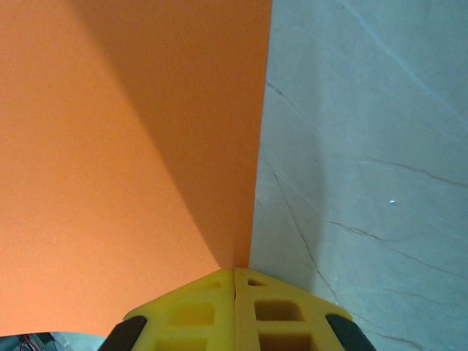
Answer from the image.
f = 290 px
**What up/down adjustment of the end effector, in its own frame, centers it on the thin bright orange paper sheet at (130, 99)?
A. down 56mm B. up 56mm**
B. up 56mm

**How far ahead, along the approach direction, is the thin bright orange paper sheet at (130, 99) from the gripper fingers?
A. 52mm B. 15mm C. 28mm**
B. 15mm

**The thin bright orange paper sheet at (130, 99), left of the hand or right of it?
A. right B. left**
B. left

